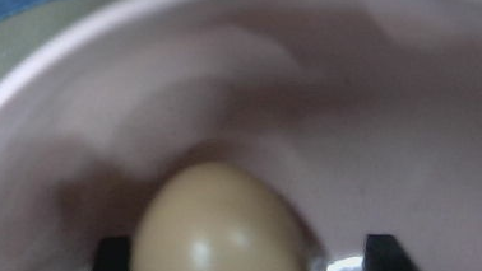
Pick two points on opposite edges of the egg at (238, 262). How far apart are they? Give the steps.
Real span ~ 4.0 cm
Opposite edges: (131, 262), (307, 262)
Span in pixels = 307 - 131 = 176 px
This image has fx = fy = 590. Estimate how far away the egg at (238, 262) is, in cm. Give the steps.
Depth = focal length * real span / span in pixels = 590 * 4.0 / 176 = 13.4 cm
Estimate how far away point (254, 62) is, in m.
0.150
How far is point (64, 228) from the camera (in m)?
0.155
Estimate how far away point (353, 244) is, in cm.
15.7
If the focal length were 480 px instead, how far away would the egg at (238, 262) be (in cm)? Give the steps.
Depth = focal length * real span / span in pixels = 480 * 4.0 / 176 = 10.9 cm
